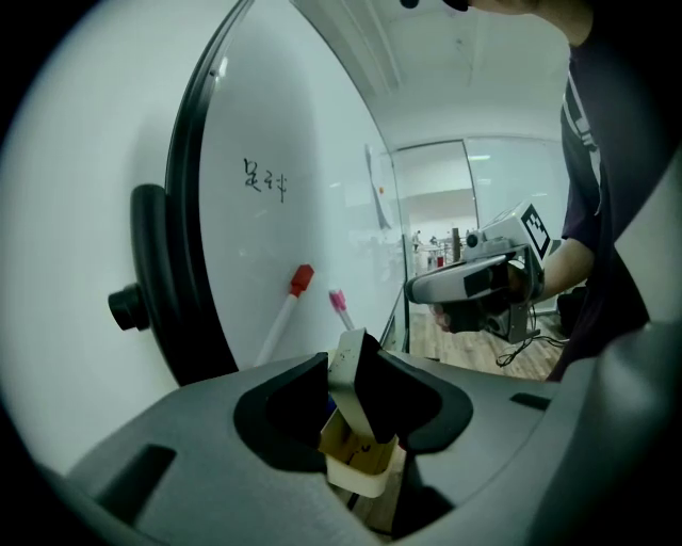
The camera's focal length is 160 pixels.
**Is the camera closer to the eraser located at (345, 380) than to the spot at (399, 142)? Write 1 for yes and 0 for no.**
1

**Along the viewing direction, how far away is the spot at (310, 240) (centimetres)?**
around 17.8 centimetres

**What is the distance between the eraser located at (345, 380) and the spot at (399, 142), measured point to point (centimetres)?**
around 253.7 centimetres

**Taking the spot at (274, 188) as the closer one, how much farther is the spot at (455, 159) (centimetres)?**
around 202.7 centimetres

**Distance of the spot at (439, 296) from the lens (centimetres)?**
around 13.5 centimetres

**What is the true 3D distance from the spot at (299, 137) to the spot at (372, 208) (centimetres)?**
around 29.6 centimetres

